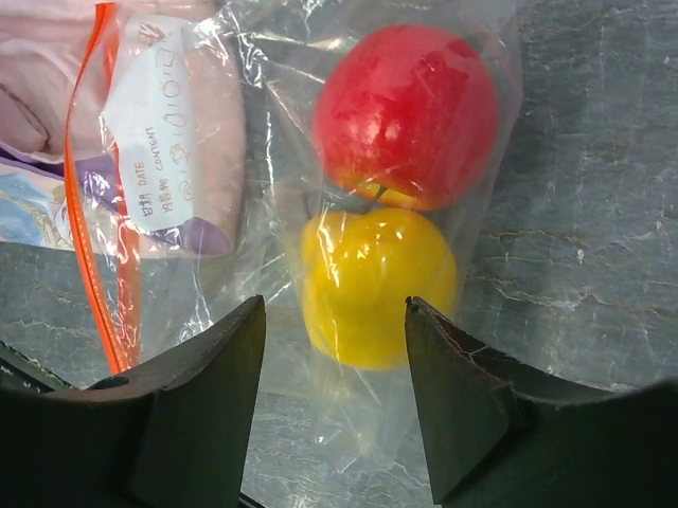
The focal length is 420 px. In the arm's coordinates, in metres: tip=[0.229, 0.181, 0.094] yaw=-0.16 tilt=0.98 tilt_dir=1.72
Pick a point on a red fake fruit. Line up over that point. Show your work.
Red fake fruit: pixel (406, 119)
Where the gripper would land: (355, 297)
Offset right in the picture ≈ 0.024 m
Offset up in the picture ≈ 0.067 m
Picture right, in the arm's axes = (cos(yaw), sin(yaw)) = (cos(-0.16), sin(-0.16)) = (0.987, -0.159)
Picture up, in the arm's axes = (-sin(yaw), cos(yaw)) = (0.159, 0.987)
Move = offset right × picture right + offset up × picture up = 0.024 × (0.987, -0.159) + 0.067 × (0.159, 0.987) = (0.034, 0.062) m
Target = tip + move = (0.229, 0.181) + (0.034, 0.062) = (0.263, 0.243) m
Length of the move = √(0.034² + 0.062²) = 0.071 m
Lined up before the move (within 0.02 m)? 0.071 ≥ 0.02, so no
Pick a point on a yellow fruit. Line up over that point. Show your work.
Yellow fruit: pixel (377, 258)
Where the gripper would land: (355, 297)
Offset right in the picture ≈ 0.009 m
Offset up in the picture ≈ 0.017 m
Picture right, in the arm's axes = (cos(yaw), sin(yaw)) = (cos(-0.16), sin(-0.16)) = (0.987, -0.159)
Picture up, in the arm's axes = (-sin(yaw), cos(yaw)) = (0.159, 0.987)
Move = offset right × picture right + offset up × picture up = 0.009 × (0.987, -0.159) + 0.017 × (0.159, 0.987) = (0.012, 0.015) m
Target = tip + move = (0.229, 0.181) + (0.012, 0.015) = (0.241, 0.196) m
Length of the move = √(0.012² + 0.015²) = 0.019 m
Lined up before the move (within 0.02 m)? 0.019 < 0.02, so yes
